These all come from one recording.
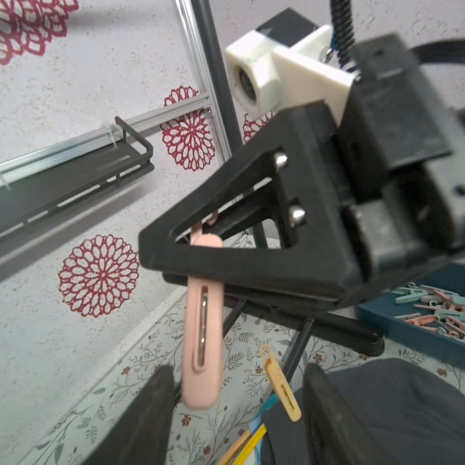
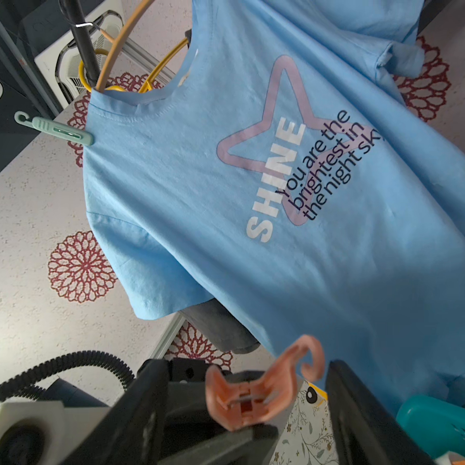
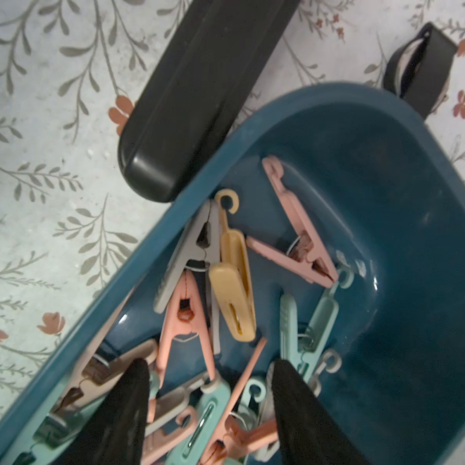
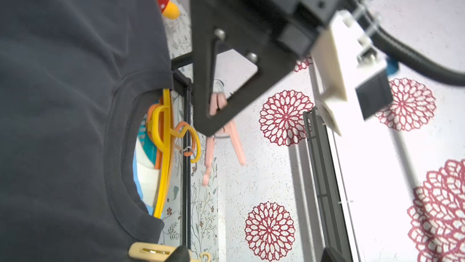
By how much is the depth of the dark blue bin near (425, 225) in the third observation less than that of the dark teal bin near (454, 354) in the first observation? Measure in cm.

25.3 cm

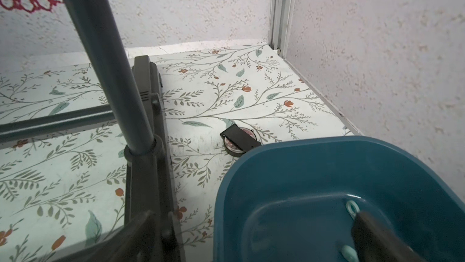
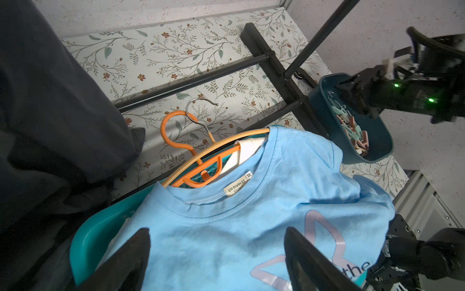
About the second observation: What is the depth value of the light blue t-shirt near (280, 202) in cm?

31.9 cm

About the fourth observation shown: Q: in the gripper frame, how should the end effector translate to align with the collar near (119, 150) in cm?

14.5 cm left, 0.3 cm up

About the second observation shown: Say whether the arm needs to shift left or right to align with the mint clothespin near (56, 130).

left

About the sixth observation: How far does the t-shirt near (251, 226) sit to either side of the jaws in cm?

3.9 cm right

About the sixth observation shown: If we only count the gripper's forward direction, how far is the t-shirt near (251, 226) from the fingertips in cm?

7.9 cm

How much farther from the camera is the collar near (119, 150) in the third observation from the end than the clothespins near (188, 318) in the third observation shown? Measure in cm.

6.1 cm

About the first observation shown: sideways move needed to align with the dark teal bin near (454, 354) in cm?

29.9 cm right

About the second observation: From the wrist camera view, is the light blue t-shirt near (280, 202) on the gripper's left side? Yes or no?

no

